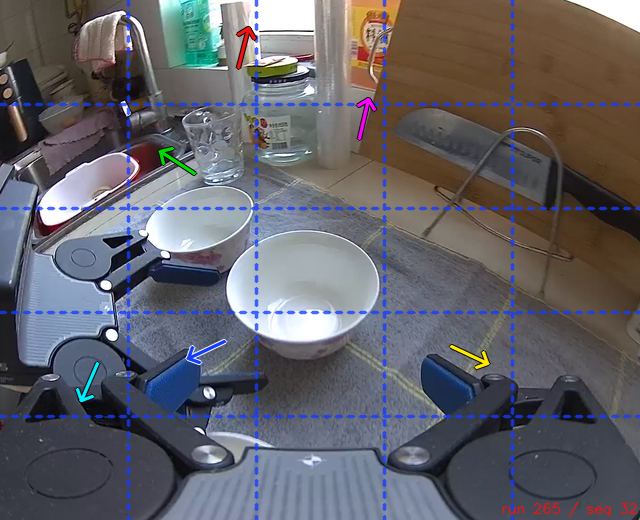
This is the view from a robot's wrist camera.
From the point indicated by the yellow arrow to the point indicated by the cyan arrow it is twenty-eight centimetres.
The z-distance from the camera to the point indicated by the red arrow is forty-three centimetres.
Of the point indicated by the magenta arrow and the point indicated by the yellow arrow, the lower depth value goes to the point indicated by the yellow arrow.
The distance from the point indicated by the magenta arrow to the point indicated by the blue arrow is forty-four centimetres.
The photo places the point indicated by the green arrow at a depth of sixty centimetres.
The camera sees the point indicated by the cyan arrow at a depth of seven centimetres.
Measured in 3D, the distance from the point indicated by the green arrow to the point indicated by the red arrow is thirty centimetres.
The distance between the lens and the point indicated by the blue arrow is twelve centimetres.
